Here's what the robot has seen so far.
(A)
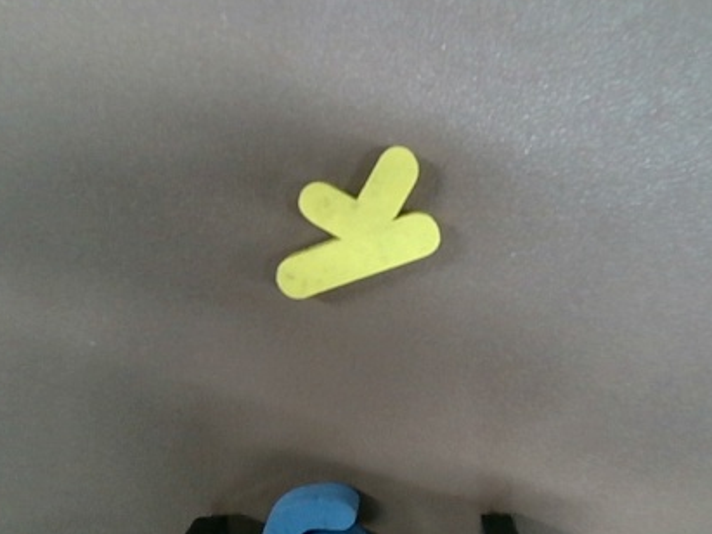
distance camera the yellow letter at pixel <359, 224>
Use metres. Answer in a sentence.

In camera coordinates, the yellow letter at pixel <359, 224> has a depth of 0.13 m.

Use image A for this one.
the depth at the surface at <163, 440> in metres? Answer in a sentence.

The camera depth at the surface at <163, 440> is 0.15 m.

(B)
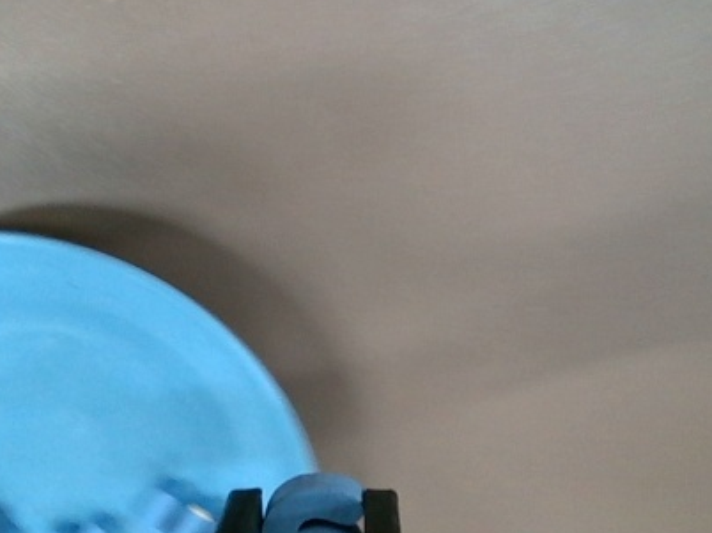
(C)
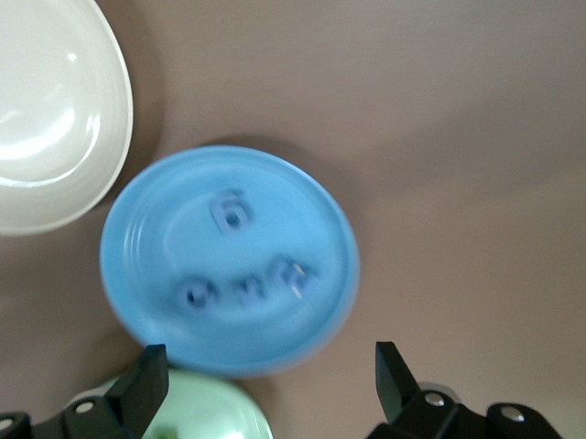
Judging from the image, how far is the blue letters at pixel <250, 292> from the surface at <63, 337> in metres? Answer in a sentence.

The distance separating the blue letters at pixel <250, 292> and the surface at <63, 337> is roughly 0.18 m.

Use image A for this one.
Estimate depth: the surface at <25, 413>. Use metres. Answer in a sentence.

From the lens, the surface at <25, 413> is about 0.15 m away.

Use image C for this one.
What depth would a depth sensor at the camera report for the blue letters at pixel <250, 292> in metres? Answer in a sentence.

The blue letters at pixel <250, 292> lie at roughly 0.30 m from the camera.

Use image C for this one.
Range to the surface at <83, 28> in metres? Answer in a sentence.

The depth of the surface at <83, 28> is 0.22 m.

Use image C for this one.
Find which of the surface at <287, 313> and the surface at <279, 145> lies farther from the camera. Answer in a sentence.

Of the surface at <287, 313> and the surface at <279, 145>, the more distant from the viewpoint is the surface at <287, 313>.

